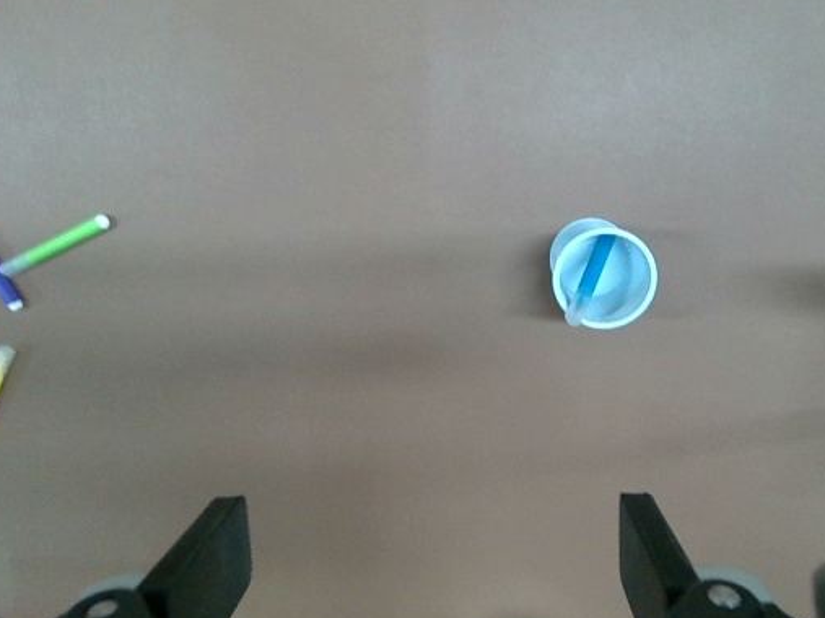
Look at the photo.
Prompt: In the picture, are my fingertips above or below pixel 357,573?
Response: above

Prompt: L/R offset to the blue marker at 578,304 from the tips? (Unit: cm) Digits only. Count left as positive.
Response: -11.0

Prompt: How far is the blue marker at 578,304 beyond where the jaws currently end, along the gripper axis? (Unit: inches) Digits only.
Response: 16.5

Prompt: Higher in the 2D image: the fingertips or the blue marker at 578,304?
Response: the blue marker at 578,304

